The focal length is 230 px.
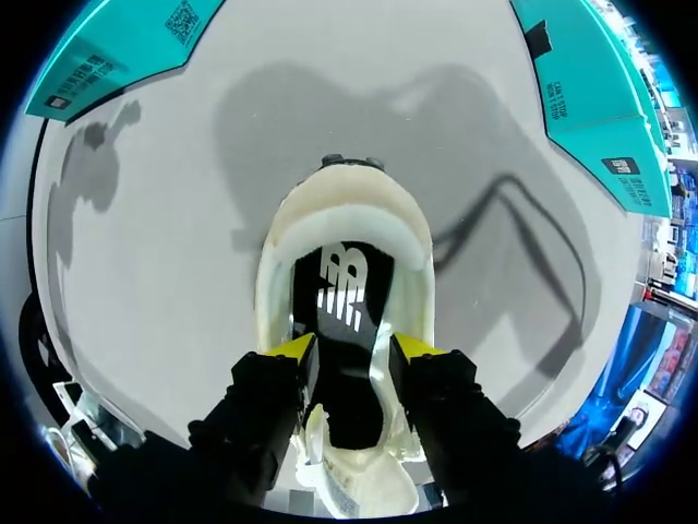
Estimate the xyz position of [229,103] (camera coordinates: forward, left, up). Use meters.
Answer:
(0.144, 0.105, 0.125)

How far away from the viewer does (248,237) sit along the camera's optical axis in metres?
0.165

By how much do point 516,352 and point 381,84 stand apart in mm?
319

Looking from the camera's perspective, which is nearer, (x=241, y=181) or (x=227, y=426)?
(x=227, y=426)

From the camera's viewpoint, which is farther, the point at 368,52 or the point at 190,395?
the point at 190,395

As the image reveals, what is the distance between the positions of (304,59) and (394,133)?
0.104 meters

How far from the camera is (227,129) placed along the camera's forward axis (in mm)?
149

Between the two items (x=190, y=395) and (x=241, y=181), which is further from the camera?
(x=190, y=395)

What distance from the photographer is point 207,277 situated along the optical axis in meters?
0.167

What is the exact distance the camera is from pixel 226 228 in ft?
0.533

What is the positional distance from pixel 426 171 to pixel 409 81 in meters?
0.084

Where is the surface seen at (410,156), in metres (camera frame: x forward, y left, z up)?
(0.166, -0.044, 0.074)

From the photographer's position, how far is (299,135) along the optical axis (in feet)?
0.512

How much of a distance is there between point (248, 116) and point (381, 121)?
0.350ft

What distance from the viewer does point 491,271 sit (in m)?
0.189

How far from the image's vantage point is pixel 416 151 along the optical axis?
6.52 inches

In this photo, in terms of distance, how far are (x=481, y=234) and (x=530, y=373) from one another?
9.59 inches

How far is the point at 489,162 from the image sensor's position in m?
0.172

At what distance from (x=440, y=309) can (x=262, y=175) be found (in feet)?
0.602

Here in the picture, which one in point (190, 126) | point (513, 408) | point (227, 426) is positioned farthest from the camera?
point (513, 408)

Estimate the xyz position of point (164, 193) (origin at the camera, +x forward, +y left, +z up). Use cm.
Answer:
(15.1, 17.0, 5.2)

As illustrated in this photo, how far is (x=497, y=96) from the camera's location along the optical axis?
16.1cm

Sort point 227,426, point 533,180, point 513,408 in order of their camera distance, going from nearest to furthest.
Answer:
1. point 227,426
2. point 533,180
3. point 513,408
